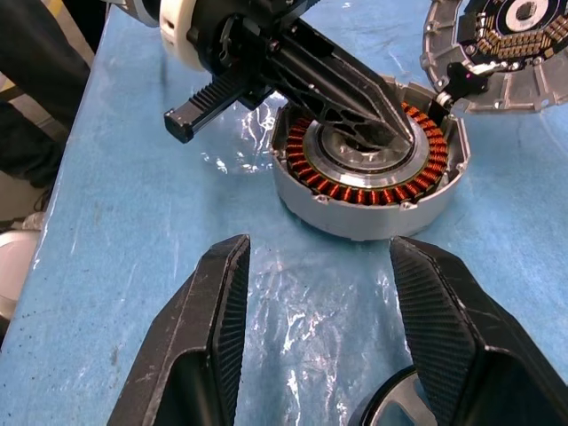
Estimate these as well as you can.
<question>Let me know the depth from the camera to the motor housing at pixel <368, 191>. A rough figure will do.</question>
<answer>15 centimeters.</answer>
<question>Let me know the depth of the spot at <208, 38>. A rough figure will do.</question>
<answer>14 centimeters.</answer>
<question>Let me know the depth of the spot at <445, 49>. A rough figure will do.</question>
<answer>17 centimeters.</answer>
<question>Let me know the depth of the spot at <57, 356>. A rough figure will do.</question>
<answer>16 centimeters.</answer>
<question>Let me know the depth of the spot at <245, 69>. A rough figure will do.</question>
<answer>16 centimeters.</answer>
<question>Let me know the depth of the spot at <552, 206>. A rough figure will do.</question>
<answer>17 centimeters.</answer>
